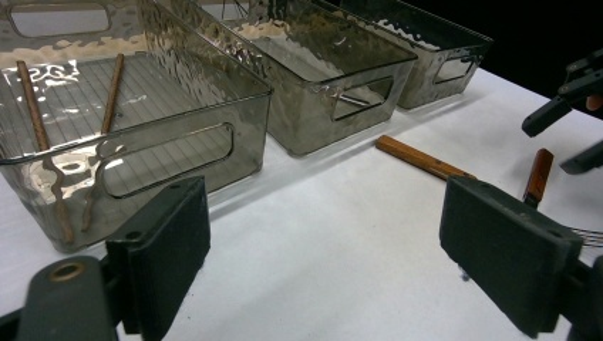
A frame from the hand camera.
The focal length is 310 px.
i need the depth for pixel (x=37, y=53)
32.1 cm
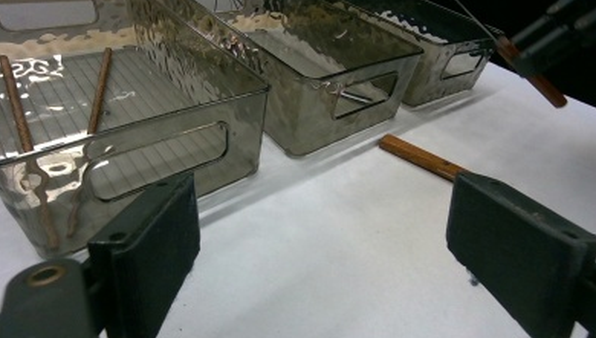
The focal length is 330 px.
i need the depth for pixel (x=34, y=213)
16.1 cm
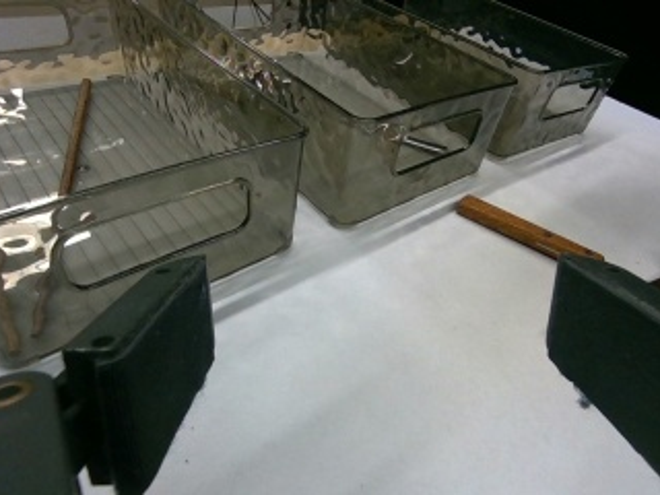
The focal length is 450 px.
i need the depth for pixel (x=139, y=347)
6.8 cm
